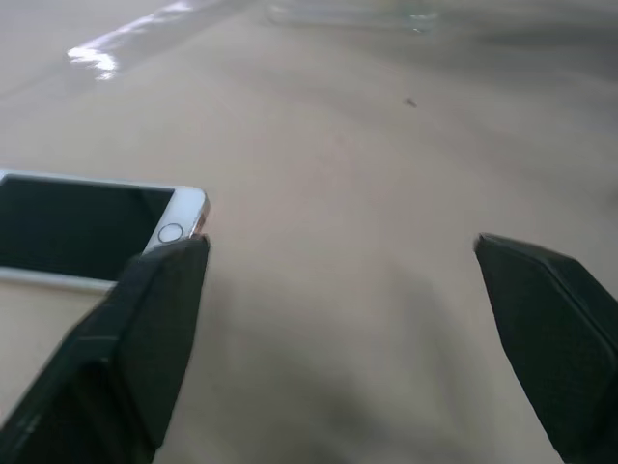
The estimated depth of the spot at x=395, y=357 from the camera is 4.6in.
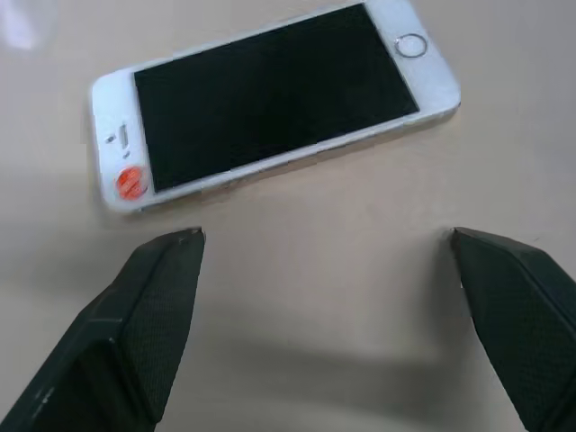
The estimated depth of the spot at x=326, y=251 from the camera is 4.1in.
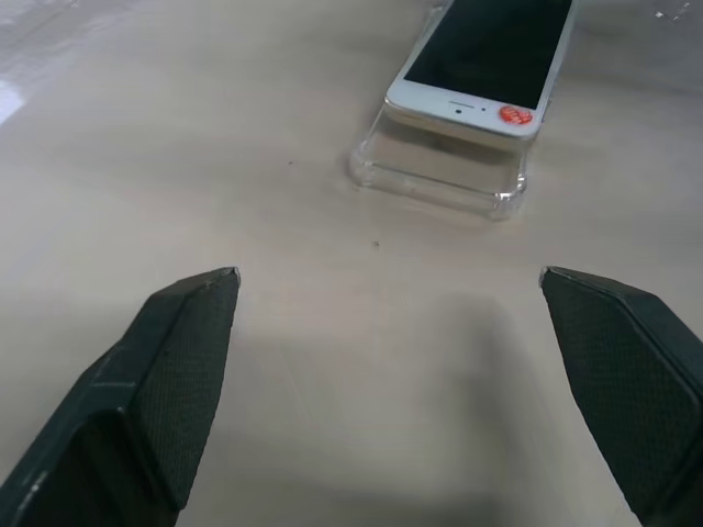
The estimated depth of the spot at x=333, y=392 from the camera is 4.2in.
